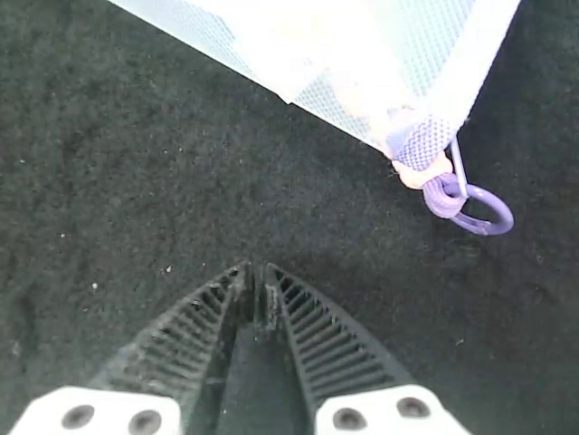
**Depth reading at the surface at (x=23, y=140)?**
14.1 centimetres.

**Can you tell how far the surface at (x=93, y=184) is from the camera?**
It's about 14.0 centimetres away.

**What's the straight distance from the surface at (x=93, y=184) over to the surface at (x=138, y=28)?**
Approximately 5.6 centimetres.

**Find the distance between the surface at (x=312, y=159) and the surface at (x=73, y=14).**
My estimate is 9.7 centimetres.

**At what distance from the camera does the surface at (x=312, y=159) appear?**
14.2 centimetres from the camera.

**what is distance between the surface at (x=363, y=188) and the surface at (x=23, y=140)**
They're about 11.7 centimetres apart.

**How far into the scene is the surface at (x=138, y=28), counting from the camera?**
The camera is 14.4 centimetres from the surface at (x=138, y=28).

